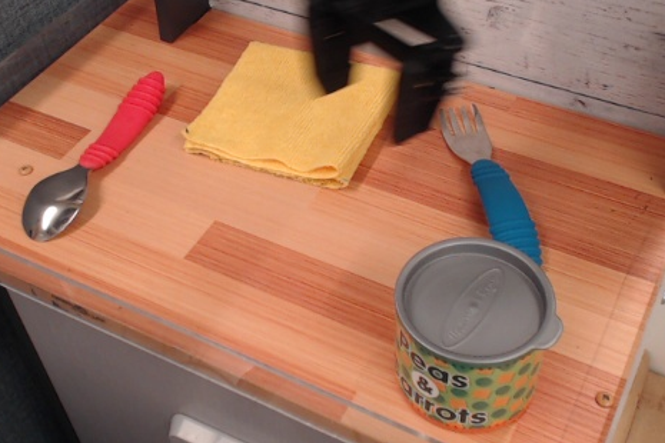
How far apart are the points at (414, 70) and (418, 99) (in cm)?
1.4
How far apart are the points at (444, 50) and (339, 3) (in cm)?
6.6
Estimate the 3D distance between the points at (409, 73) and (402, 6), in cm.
3.0
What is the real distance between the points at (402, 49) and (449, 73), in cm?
2.9
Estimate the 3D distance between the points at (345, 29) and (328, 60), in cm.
1.8
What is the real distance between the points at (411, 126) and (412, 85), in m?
0.02
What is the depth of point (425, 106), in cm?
41.2
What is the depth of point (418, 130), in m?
0.42
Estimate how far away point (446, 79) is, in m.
0.38
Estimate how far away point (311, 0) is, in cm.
41.8
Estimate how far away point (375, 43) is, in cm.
41.0
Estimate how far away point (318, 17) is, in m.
0.42
